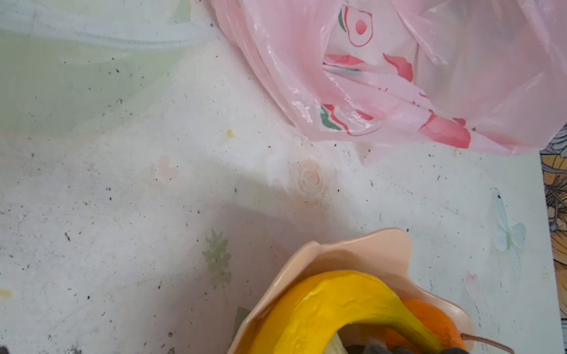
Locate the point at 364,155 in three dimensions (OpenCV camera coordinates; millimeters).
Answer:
(69, -19, 358)

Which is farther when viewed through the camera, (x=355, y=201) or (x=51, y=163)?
(x=355, y=201)

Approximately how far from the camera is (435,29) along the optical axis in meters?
0.503

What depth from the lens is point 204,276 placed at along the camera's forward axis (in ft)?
0.723

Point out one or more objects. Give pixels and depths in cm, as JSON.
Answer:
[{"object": "pink plastic bag", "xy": [407, 4], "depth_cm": 46.7}]

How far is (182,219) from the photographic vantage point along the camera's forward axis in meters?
0.215

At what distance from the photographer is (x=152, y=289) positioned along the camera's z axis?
195 millimetres

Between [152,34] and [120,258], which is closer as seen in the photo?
[120,258]

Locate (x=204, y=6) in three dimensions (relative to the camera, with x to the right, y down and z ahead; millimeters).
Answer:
(-59, -118, 252)

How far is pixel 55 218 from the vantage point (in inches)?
6.37

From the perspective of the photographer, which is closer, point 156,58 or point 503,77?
point 156,58

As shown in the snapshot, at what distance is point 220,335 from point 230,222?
0.220 ft

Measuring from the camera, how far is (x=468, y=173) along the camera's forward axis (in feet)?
1.646

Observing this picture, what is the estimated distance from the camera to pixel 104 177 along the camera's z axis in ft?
0.601

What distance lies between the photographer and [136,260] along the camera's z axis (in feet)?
0.625

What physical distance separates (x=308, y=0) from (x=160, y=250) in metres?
0.178

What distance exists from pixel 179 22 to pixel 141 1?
0.029 m

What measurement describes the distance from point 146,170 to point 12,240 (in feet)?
0.264
